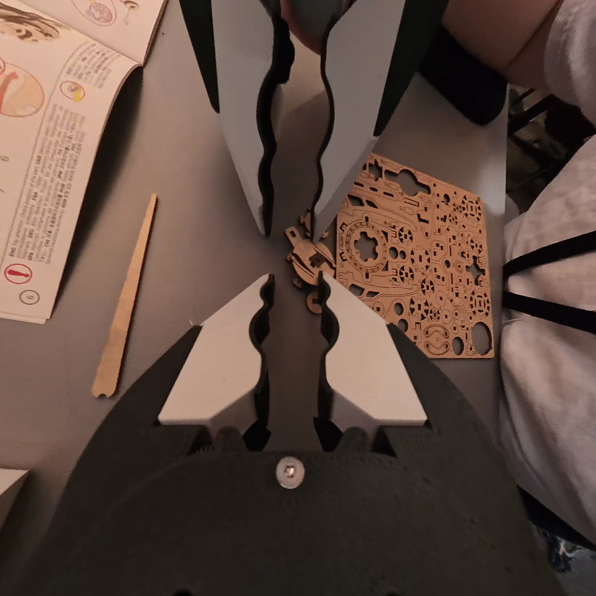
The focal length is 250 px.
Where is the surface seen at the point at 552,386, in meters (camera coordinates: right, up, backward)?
(0.198, -0.069, -0.195)

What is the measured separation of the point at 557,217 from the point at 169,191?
31.6cm

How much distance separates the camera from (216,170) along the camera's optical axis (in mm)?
154

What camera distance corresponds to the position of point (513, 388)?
225 mm

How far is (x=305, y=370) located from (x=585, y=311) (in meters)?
0.213

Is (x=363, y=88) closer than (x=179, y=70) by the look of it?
Yes

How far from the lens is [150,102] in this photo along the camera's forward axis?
142 mm

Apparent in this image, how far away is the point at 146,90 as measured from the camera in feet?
0.468

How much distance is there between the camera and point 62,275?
117 mm

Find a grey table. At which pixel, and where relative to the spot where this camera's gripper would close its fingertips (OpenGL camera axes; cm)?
(193,155), offset (-6.2, 7.1, 0.4)

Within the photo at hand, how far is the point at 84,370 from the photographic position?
11.6 centimetres

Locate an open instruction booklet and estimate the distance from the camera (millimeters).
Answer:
(48, 155), 110 millimeters

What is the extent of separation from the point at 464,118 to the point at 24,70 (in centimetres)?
35.5

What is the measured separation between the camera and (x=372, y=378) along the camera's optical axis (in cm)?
7.4

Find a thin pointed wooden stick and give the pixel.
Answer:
(124,296)

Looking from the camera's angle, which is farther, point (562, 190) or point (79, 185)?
point (562, 190)

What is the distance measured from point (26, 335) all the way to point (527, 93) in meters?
2.772

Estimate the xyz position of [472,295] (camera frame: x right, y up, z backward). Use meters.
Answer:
(0.166, 0.003, -0.238)

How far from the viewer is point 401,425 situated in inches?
2.46

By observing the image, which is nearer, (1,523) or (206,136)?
(1,523)
